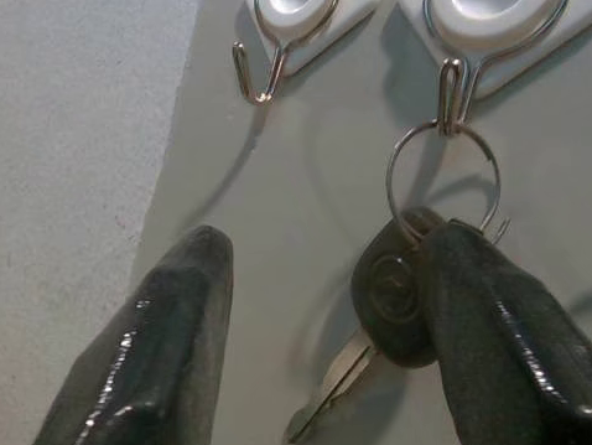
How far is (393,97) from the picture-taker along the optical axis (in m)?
0.135

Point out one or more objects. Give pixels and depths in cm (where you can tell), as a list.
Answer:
- black-headed key (394,294): 12.0 cm
- ring (441,176)

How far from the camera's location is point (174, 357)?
0.200 feet

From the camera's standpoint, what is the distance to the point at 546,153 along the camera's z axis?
4.39 inches

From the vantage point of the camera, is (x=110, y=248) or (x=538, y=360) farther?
(x=110, y=248)

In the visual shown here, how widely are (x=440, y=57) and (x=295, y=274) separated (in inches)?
2.82

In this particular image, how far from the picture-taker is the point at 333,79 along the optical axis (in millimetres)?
147

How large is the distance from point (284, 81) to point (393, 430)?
0.106 m

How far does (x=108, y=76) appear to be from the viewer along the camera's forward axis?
0.704ft

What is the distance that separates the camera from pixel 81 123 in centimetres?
22.4

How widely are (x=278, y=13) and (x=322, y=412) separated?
12.1cm

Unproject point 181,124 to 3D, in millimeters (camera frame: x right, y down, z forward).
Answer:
(-43, -37, 185)

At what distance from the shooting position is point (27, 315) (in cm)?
23.7

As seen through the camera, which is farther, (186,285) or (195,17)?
(195,17)

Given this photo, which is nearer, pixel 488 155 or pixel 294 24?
pixel 488 155

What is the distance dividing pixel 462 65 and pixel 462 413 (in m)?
0.082

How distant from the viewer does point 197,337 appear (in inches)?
2.59

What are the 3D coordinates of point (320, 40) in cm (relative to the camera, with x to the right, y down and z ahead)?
(0.7, -5.5, 14.9)
